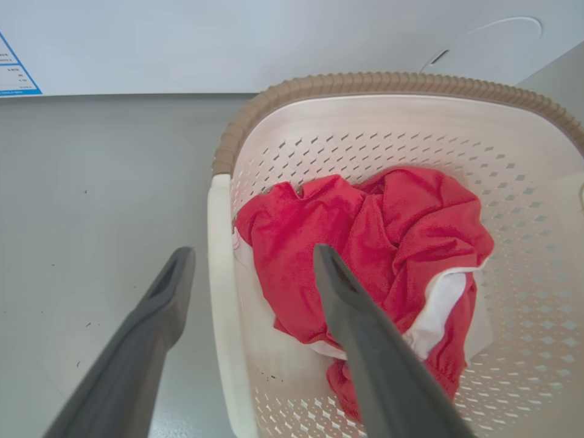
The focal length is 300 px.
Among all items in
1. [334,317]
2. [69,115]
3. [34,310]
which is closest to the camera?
[334,317]

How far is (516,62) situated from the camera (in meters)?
0.327

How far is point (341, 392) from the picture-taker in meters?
0.226

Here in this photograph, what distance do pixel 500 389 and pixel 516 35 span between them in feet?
1.008

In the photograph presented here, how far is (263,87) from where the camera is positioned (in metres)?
0.295

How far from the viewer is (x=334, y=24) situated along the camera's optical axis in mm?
231

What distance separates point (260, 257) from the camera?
0.916 feet

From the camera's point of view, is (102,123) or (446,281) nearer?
(446,281)

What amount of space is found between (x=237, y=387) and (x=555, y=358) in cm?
27.6

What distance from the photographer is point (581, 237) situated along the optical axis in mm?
253

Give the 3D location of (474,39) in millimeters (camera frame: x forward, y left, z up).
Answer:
(277, -162, 161)

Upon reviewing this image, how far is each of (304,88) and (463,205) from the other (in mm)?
177

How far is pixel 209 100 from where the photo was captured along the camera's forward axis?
0.311 meters

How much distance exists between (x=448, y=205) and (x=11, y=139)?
397mm

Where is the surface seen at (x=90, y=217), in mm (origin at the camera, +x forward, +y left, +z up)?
(255, 183, 1)

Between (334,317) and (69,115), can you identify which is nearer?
(334,317)

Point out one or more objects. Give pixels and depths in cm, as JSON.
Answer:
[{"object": "large white washing machine", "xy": [236, 42], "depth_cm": 23.2}]

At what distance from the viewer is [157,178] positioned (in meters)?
0.281
